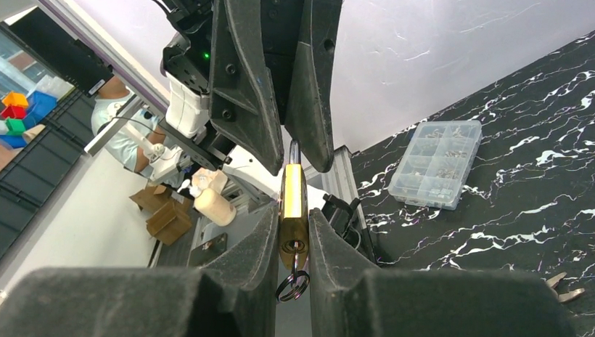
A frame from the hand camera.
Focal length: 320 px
How far away from the viewer does the spot at pixel (110, 157) sit?
2.630 m.
Looking at this photo, is the spot at pixel (436, 161) farther from the camera than the brass padlock at (294, 201)? Answer yes or no.
Yes.
Which one is more distant from the lens: the spot at pixel (564, 224) or the spot at pixel (44, 208)?
The spot at pixel (44, 208).
The spot at pixel (448, 35) and the spot at pixel (329, 62): which of them is farther from the lens?
The spot at pixel (448, 35).
I'd like to know the distance between the brass padlock at (294, 201) and the spot at pixel (436, 161).
0.592 m.
What distance separates the spot at pixel (14, 20) from the camera?
0.698 m.
How far does the spot at pixel (329, 62) sit from the spot at pixel (110, 157)?
2.911 m.
